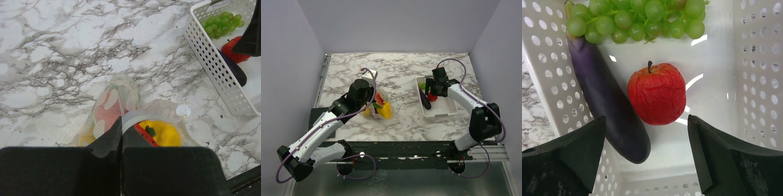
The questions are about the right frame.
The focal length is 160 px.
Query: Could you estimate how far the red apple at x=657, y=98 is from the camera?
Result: Approximately 6.0 inches
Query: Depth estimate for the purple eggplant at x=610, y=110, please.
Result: Approximately 6.9 inches
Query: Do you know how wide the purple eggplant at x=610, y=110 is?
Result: Approximately 1.6 inches
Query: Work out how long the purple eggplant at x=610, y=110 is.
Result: Approximately 6.6 inches
